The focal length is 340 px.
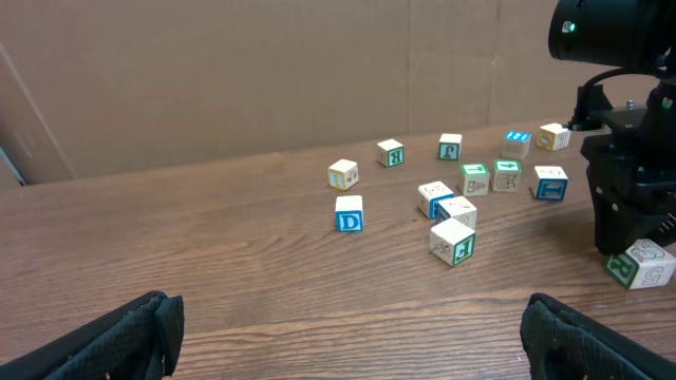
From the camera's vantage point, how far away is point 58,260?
1.348 feet

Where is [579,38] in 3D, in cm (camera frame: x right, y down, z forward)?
(16.8, -10.7, 23.8)

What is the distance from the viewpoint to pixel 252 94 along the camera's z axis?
590mm

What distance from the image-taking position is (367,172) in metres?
0.51

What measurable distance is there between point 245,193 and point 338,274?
0.739ft

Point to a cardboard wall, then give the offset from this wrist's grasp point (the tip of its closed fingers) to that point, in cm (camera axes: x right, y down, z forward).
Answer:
(264, 73), offset (-12.3, -23.0, 47.6)

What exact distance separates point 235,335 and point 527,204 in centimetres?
34.3

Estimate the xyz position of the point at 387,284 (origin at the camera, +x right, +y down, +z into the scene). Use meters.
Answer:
(0.044, 0.087, 0.318)

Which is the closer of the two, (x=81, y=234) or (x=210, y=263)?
(x=210, y=263)

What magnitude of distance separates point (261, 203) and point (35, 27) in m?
0.46

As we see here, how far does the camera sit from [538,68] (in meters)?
0.58

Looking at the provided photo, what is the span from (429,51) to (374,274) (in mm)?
402

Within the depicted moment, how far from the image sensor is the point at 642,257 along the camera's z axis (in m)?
0.27

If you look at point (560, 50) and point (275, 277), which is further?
point (275, 277)

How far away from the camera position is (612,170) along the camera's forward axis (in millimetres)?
248

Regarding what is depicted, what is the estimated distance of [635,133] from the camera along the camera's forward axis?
253mm

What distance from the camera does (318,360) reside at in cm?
26.0

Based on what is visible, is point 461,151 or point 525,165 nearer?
point 525,165
